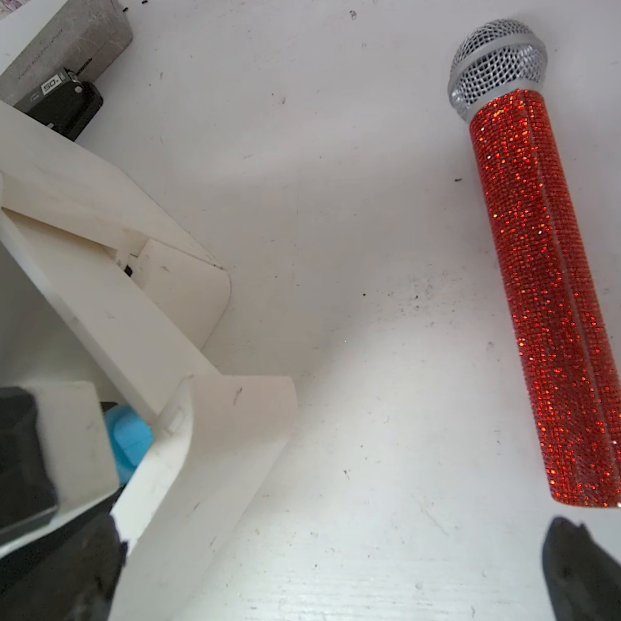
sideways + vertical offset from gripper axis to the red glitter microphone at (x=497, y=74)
87 mm to the right, then 90 mm up.
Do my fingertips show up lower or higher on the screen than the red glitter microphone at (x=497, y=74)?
Lower.
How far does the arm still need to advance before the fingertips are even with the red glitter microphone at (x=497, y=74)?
181 mm.
